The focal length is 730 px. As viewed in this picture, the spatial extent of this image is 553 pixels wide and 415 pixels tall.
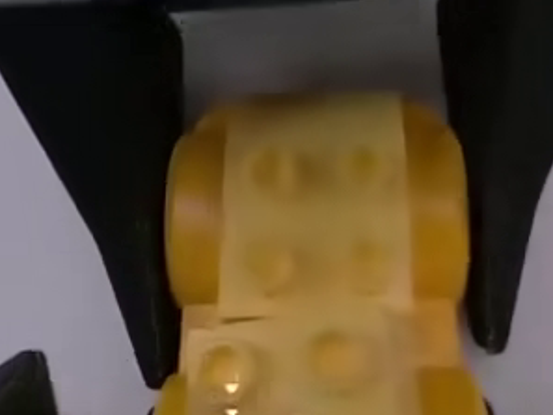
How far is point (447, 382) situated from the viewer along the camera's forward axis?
0.393ft

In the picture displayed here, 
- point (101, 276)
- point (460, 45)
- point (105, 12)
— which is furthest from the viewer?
point (101, 276)

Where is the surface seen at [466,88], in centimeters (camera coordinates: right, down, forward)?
(3.6, -2.2, 13.4)

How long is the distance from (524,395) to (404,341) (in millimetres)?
49

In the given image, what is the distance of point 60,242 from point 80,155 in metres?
0.06

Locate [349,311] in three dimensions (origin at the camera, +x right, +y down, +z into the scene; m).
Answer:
(0.012, 0.016, 0.119)

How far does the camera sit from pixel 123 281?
134 millimetres

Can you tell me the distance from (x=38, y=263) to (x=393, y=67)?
9.5 cm

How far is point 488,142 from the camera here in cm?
12.0

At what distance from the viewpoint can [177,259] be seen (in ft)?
0.42

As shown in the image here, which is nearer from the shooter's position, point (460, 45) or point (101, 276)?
point (460, 45)

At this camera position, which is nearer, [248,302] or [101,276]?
[248,302]

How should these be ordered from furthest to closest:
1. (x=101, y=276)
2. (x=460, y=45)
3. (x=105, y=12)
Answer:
1. (x=101, y=276)
2. (x=460, y=45)
3. (x=105, y=12)

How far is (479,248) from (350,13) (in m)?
0.08

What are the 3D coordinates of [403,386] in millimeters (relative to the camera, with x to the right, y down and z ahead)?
(19, 27, 114)

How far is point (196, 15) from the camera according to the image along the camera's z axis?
0.621ft

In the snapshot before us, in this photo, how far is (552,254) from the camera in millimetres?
160

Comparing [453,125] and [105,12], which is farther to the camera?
[453,125]

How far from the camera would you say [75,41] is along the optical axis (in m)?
0.11

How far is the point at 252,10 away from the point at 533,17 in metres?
0.10

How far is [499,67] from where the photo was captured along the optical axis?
114 mm

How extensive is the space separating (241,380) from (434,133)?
5.4 cm

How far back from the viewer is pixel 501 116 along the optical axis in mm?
117
